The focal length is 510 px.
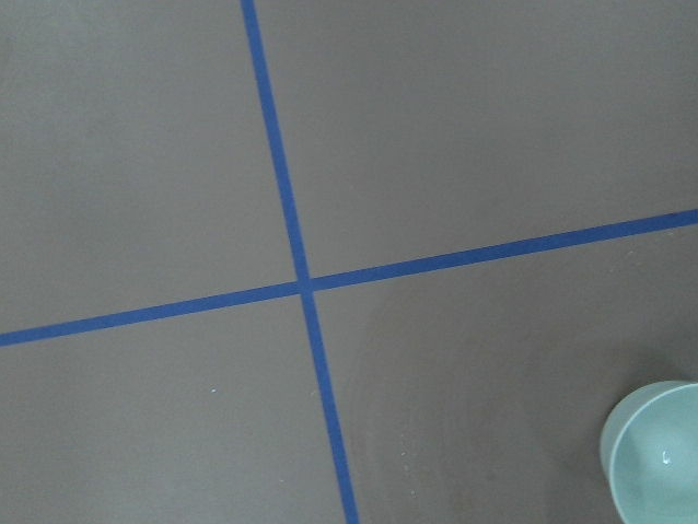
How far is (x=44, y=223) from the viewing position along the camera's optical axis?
1.327 feet

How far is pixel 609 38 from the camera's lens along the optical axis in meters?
0.362

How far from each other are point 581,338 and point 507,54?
214mm

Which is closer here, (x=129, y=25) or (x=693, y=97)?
(x=693, y=97)

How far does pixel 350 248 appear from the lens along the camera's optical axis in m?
0.383

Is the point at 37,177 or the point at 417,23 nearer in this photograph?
the point at 417,23

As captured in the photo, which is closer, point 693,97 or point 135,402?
point 693,97

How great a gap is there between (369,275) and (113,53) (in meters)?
0.264

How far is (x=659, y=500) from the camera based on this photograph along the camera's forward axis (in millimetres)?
360

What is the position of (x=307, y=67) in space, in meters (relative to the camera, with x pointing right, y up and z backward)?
(-0.031, 0.146, -0.382)

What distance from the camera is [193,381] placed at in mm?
397

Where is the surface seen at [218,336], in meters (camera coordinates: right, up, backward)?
(-0.102, -0.058, -0.394)

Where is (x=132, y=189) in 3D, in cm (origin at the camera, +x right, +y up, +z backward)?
(-16.9, 5.6, -39.7)

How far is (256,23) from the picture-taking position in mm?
384

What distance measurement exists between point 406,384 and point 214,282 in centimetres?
16.6

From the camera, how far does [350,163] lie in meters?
0.381

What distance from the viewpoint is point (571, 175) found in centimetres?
36.7

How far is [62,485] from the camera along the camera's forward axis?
41.0cm

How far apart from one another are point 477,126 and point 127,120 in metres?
0.268

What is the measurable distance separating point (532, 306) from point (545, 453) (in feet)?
0.357

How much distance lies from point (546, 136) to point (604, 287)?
0.384 ft
